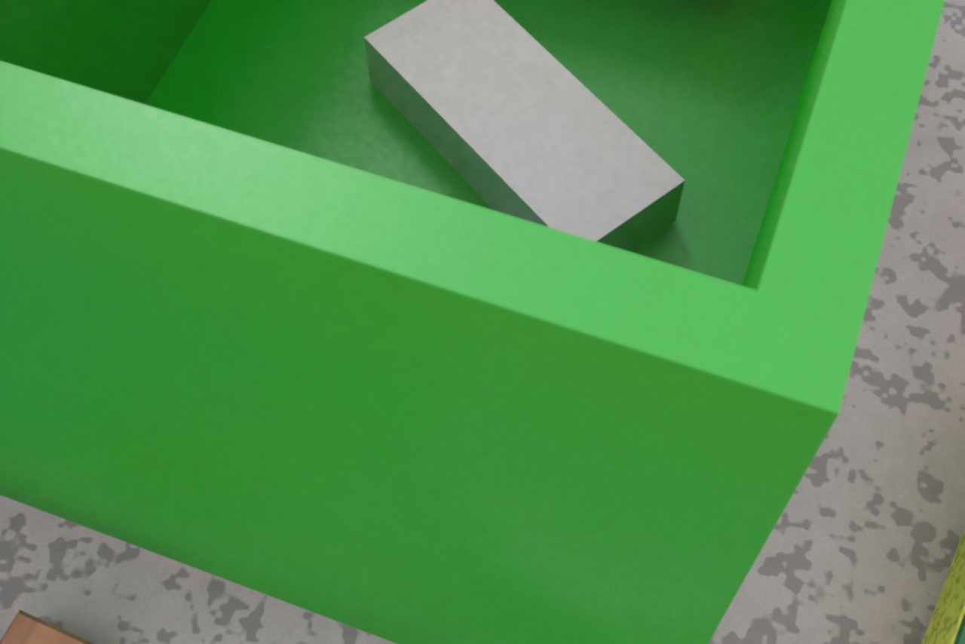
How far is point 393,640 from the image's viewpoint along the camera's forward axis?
0.933ft

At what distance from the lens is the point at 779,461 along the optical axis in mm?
141

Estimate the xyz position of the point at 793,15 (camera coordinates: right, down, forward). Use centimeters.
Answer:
(9.4, -9.2, 37.5)

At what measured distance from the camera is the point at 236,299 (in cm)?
15.7

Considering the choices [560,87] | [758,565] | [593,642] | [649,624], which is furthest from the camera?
[560,87]

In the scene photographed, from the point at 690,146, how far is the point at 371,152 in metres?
0.090

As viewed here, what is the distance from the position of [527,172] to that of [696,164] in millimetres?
54

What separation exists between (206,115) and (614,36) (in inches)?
4.80

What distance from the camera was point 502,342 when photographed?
0.140 metres

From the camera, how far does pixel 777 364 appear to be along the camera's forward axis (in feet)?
0.425

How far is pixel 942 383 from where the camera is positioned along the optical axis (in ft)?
1.041

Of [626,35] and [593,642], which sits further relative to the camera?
[626,35]

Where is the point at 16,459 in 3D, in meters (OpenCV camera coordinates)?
(-0.100, 0.030, 0.268)

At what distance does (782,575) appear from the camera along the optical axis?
0.293 m

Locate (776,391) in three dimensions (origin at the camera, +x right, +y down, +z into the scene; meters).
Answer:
(0.030, 0.007, 0.128)

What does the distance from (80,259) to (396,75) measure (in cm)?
19.2

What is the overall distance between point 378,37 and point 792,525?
6.77 inches

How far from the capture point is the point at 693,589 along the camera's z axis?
0.185 meters

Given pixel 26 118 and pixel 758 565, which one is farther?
pixel 758 565

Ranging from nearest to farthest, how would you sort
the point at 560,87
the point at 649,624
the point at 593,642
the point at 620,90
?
the point at 649,624 → the point at 593,642 → the point at 560,87 → the point at 620,90

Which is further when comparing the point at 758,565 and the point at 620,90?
the point at 620,90

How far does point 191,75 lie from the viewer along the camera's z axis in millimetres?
365

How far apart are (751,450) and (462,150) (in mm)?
207
